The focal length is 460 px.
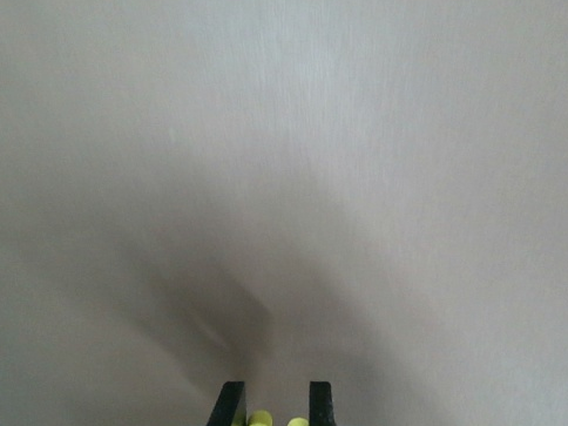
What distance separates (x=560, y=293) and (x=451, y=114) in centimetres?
8.7

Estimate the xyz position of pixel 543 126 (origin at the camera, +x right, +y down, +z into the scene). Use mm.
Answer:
(101, -34, 173)

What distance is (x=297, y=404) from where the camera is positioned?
0.183 m

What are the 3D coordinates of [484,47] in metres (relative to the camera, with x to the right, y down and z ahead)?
(0.075, -0.062, 0.170)

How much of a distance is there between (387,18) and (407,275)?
0.097 metres

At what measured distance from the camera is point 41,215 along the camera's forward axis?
0.174 metres

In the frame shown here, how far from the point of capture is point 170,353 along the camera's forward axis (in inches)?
7.09

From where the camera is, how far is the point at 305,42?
16.9 centimetres

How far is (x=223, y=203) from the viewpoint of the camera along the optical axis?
0.574 feet

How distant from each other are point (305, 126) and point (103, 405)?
0.449 feet

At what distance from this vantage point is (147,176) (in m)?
0.174

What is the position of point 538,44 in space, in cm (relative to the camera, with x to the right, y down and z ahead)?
(9.6, -6.4, 17.0)

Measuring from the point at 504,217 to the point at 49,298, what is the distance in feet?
0.592

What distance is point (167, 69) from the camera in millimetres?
170

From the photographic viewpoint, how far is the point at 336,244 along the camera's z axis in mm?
177

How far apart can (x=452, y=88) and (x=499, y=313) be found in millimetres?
92

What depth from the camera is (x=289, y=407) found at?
183 millimetres

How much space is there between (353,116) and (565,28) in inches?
3.41
